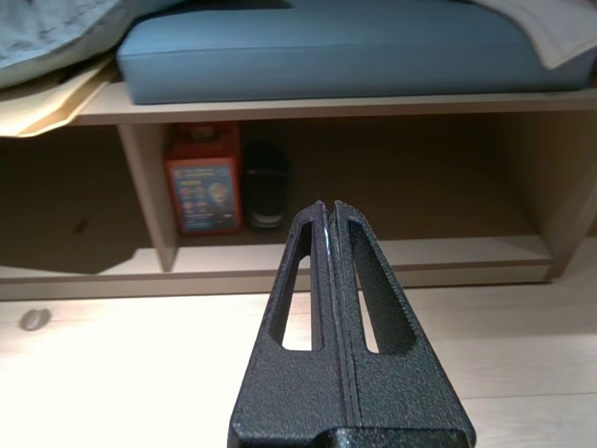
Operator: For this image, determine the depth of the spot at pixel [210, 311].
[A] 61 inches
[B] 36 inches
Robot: B
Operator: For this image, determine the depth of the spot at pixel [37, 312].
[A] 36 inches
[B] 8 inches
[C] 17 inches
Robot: A
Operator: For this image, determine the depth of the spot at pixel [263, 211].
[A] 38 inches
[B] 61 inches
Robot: A
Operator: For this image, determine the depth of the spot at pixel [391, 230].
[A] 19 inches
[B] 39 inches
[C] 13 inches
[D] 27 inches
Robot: B
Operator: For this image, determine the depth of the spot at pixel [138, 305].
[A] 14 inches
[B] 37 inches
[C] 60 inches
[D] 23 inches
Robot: B
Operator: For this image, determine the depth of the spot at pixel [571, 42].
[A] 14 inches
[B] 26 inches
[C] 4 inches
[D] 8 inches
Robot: B
